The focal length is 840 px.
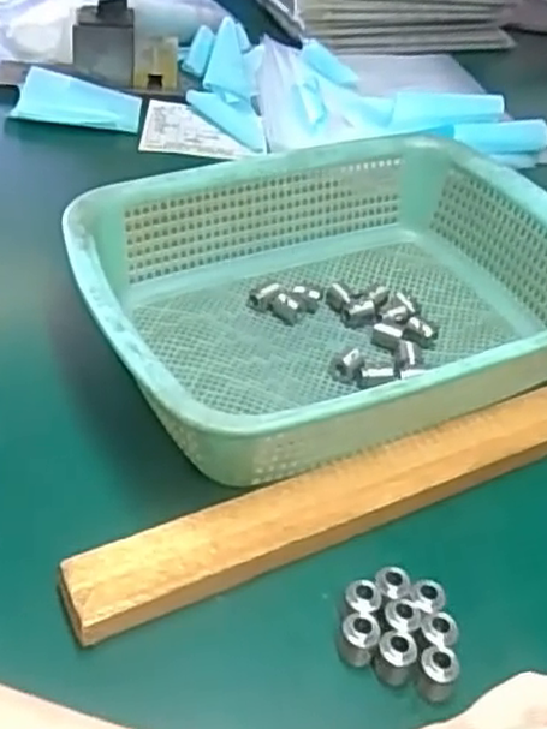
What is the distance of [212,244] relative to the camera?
0.563 metres

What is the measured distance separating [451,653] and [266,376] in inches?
7.37

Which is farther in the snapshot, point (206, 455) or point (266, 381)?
point (266, 381)

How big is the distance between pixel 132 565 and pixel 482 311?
295 millimetres

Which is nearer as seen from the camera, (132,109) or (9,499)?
(9,499)

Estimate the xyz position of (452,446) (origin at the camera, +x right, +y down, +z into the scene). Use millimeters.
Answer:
(96, 43, 460)

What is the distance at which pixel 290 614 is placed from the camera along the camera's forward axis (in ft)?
1.294

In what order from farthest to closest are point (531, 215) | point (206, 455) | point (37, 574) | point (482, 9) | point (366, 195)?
point (482, 9) → point (366, 195) → point (531, 215) → point (37, 574) → point (206, 455)

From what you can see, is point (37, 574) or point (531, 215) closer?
point (37, 574)

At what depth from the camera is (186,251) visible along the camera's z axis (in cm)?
55.5

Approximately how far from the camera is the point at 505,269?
1.853 ft

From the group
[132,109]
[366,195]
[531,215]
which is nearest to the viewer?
[531,215]

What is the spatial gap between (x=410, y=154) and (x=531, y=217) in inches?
3.98

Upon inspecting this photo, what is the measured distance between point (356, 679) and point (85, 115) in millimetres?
528

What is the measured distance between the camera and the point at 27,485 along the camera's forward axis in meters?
0.464

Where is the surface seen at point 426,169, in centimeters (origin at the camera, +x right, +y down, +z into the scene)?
(10.8, -13.8, 58.6)

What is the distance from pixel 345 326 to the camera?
0.547 meters

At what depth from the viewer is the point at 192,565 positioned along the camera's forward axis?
1.268 ft

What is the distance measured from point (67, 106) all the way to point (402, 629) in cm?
53.2

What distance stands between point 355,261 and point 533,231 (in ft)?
0.415

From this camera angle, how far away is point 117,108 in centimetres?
72.8

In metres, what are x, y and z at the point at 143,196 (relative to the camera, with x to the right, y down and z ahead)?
(-0.080, -0.104, 0.514)

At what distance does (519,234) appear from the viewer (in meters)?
0.548
